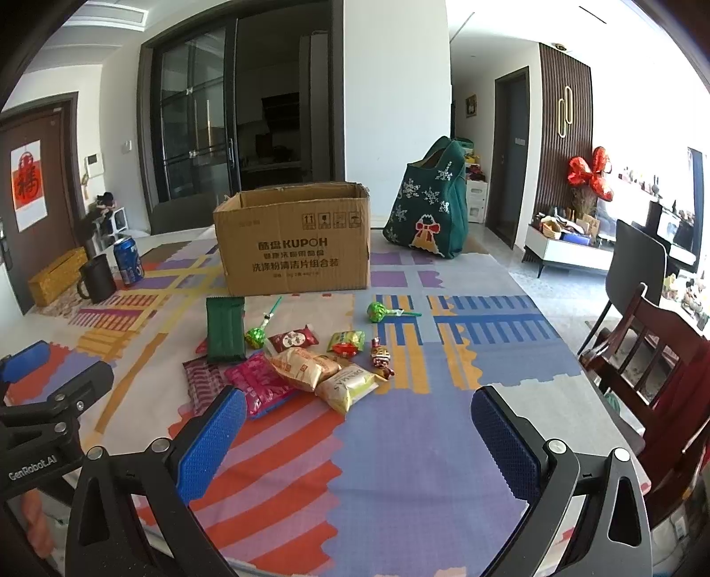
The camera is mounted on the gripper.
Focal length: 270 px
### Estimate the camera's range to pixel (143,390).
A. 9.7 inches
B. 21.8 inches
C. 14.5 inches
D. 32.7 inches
A. 9.7 inches

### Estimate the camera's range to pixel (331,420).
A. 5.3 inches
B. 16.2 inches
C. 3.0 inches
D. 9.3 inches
D. 9.3 inches

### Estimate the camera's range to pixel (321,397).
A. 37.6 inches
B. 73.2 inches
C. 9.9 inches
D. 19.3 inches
C. 9.9 inches

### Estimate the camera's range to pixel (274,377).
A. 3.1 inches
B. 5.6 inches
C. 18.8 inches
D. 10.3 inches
D. 10.3 inches

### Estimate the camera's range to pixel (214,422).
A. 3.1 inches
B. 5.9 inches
A. 3.1 inches

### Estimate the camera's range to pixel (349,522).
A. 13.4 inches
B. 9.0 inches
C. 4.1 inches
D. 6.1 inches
D. 6.1 inches

